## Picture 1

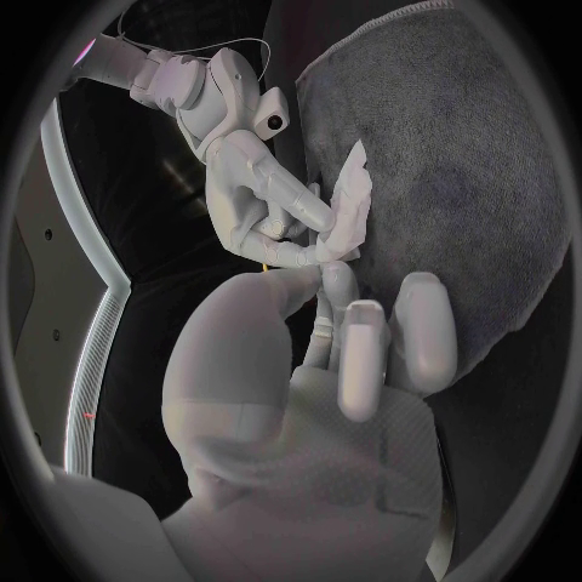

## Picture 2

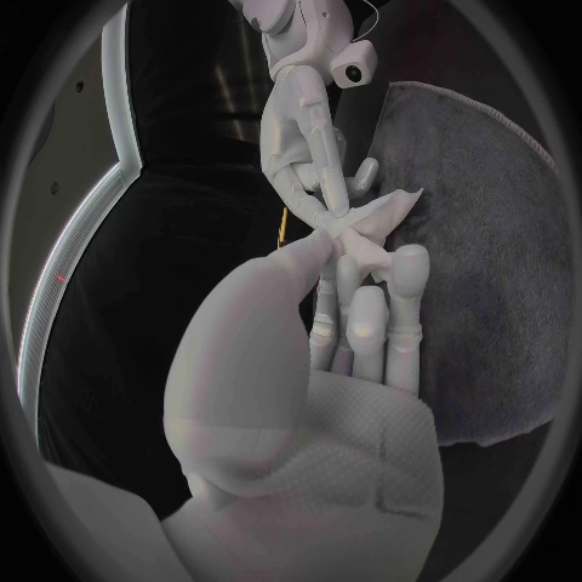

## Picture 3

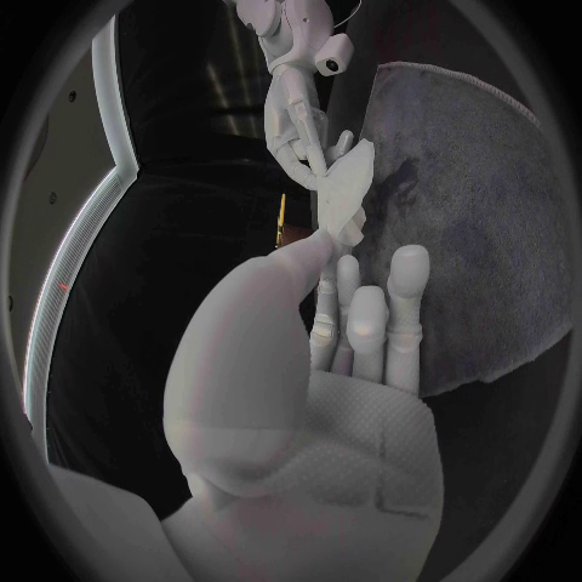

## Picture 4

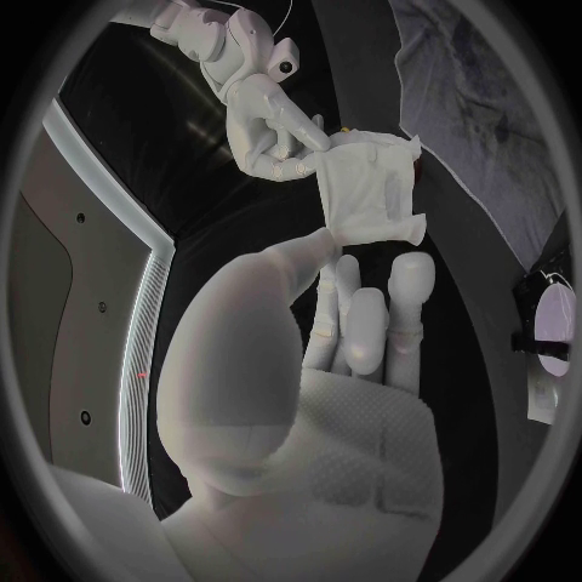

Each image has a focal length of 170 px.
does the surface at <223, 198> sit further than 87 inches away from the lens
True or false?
false
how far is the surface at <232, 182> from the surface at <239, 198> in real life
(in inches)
4.3 inches
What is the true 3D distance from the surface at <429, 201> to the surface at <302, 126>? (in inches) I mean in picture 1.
9.1 inches
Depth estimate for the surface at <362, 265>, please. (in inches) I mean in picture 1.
6.4 inches
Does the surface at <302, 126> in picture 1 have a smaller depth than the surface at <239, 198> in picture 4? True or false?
true
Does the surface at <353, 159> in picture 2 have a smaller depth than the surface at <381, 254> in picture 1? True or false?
false
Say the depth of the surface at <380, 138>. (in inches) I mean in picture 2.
7.0 inches
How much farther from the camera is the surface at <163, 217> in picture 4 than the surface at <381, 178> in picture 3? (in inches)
39.7 inches
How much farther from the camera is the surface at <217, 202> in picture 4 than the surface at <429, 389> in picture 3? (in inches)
40.5 inches
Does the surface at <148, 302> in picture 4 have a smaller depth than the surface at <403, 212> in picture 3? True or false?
false
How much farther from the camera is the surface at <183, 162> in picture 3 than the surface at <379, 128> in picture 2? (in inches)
30.6 inches
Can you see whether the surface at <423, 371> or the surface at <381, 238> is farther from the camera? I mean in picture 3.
the surface at <381, 238>
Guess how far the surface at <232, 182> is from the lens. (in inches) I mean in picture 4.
39.6 inches
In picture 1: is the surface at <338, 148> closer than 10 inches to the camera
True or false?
true
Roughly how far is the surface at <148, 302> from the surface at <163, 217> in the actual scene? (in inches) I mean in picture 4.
24.9 inches
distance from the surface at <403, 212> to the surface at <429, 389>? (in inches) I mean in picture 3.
5.1 inches
